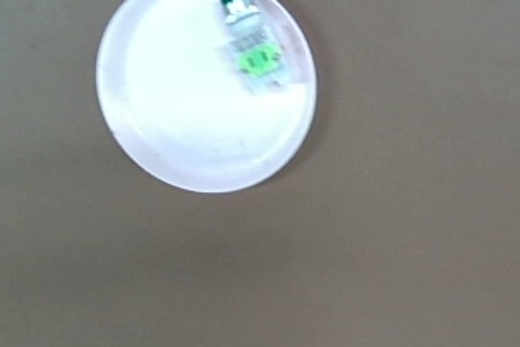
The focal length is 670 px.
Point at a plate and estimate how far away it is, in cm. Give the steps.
Location: (182, 112)
Edges: (96, 80), (314, 80)
Apparent span = 314 - 96 = 218 px
Physical span ~ 18.6 cm
Distance from the camera = focal length * physical span / apparent span = 670 * 18.6 / 218 = 57.2 cm
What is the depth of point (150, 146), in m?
0.584
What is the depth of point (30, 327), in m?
0.648
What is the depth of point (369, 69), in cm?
55.3
